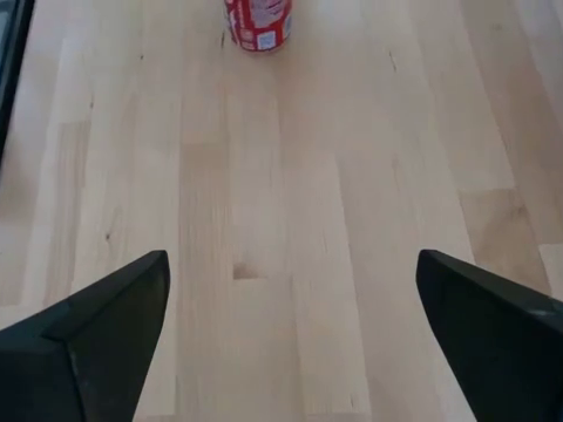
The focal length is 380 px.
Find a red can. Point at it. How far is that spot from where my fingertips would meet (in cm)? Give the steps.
Where the fingertips would meet: pixel (294, 277), depth ~ 10.9 cm
Red can: pixel (257, 18), depth ~ 34.7 cm
Forward = object depth - fingertip depth = 34.7 - 10.9 = 23.8 cm
Right of the fingertips ~ -1.1 cm
Down from the fingertips ~ -19.6 cm
Straight-line distance = sqrt(forward**2 + right**2 + down**2) = sqrt(23.8**2 + (-1.1)**2 + (-19.6)**2) = 30.9 cm
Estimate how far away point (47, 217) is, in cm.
35.1
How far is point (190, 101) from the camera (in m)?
0.376
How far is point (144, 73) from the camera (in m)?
0.396
